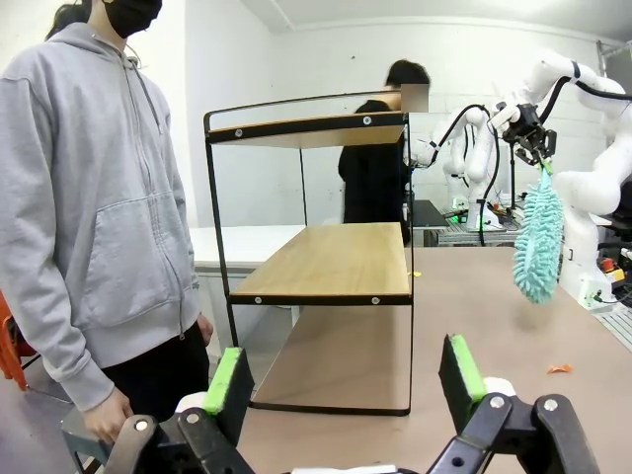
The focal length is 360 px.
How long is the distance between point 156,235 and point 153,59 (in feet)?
5.715

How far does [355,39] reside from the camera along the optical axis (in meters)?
3.387

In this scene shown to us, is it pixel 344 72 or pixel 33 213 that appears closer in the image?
pixel 33 213

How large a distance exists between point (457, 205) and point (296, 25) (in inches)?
102.26

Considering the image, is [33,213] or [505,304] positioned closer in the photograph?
[33,213]

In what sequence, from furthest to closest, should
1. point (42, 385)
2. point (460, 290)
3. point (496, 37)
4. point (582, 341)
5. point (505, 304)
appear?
point (496, 37) > point (42, 385) > point (460, 290) > point (505, 304) > point (582, 341)

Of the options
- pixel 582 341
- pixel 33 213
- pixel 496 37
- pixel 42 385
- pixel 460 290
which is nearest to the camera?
pixel 33 213

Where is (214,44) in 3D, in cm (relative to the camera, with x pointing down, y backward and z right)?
(-139.4, -219.6, -71.3)

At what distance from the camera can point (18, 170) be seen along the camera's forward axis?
1.164 ft

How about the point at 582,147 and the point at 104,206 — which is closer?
the point at 104,206

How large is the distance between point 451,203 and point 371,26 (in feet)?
7.150

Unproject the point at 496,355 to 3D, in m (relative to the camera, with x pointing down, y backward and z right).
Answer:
(0.172, -0.483, 0.276)

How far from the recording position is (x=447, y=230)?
204.8cm

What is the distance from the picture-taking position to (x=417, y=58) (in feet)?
10.945

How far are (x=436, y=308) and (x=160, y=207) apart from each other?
1.831 ft

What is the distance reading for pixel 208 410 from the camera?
0.100 m

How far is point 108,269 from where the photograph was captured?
0.512 meters

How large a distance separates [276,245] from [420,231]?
1.051m

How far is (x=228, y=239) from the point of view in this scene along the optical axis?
59.04 inches

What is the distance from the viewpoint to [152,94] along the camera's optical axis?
0.638 metres

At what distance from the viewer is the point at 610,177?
2.348 feet

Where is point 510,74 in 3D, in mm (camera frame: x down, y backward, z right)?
(-1823, -3193, 2104)

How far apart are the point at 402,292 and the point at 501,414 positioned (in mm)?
272
